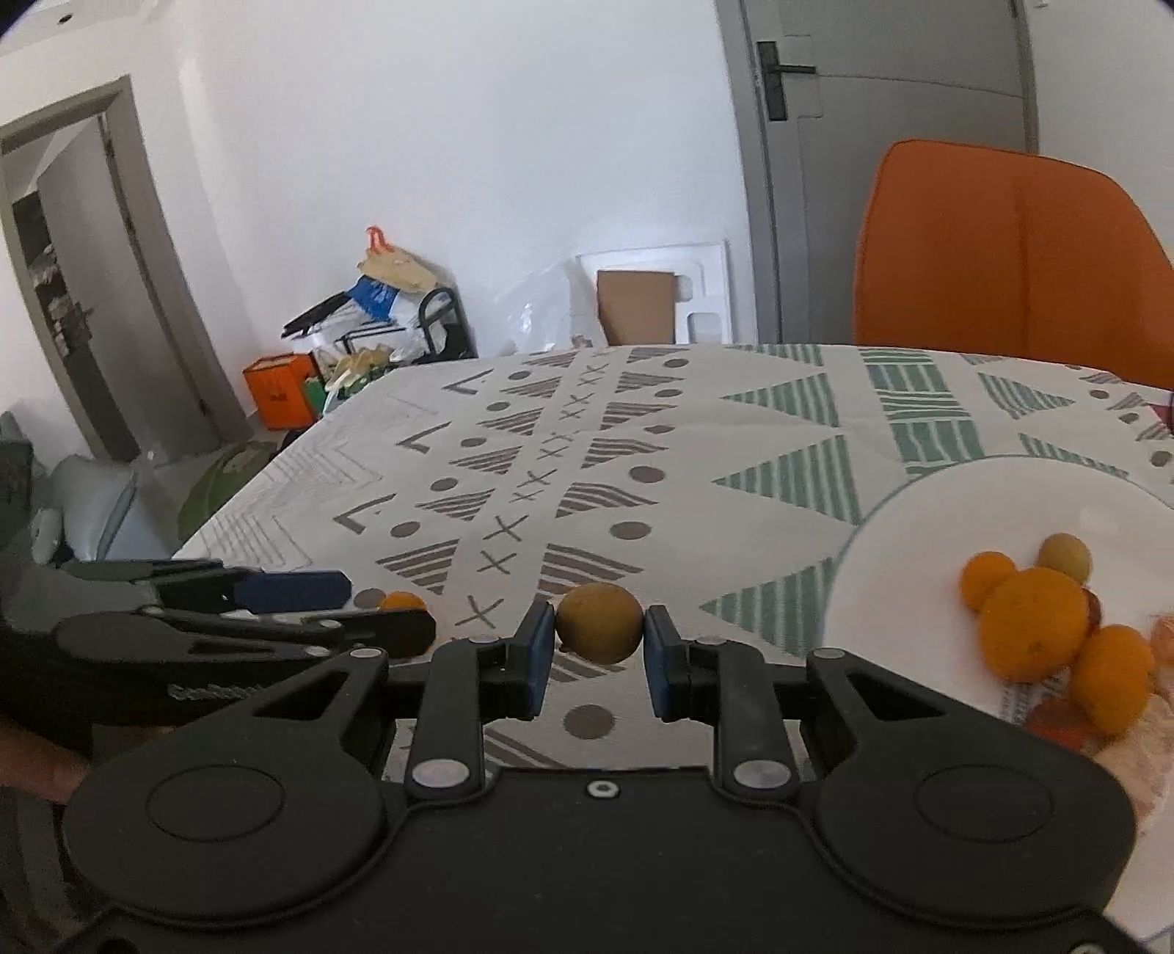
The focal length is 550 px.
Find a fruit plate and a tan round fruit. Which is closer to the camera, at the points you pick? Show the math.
Fruit plate: at (894, 607), depth ≈ 17.0 cm
Tan round fruit: at (601, 617), depth ≈ 12.5 cm
Depths: 12.5 < 17.0
Closer: tan round fruit
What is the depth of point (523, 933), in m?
0.034
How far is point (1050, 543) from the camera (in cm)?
16.8
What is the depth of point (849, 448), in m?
0.277
